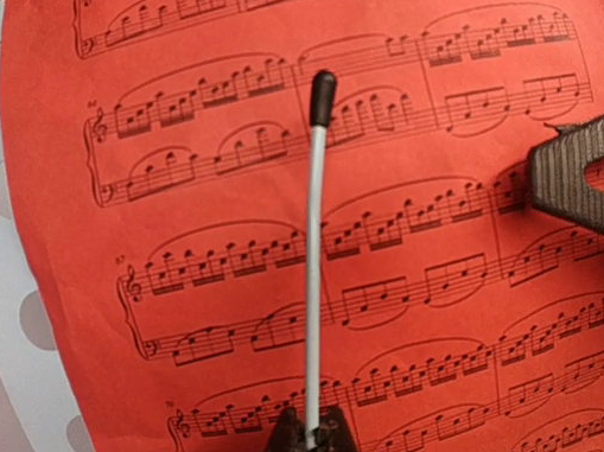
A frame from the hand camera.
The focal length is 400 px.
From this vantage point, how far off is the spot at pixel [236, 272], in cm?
12cm
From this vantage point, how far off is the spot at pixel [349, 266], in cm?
13cm
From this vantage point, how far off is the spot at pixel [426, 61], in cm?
12cm
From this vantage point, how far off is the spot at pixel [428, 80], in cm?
12cm
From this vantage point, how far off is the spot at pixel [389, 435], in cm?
13cm
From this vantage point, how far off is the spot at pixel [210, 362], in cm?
13cm
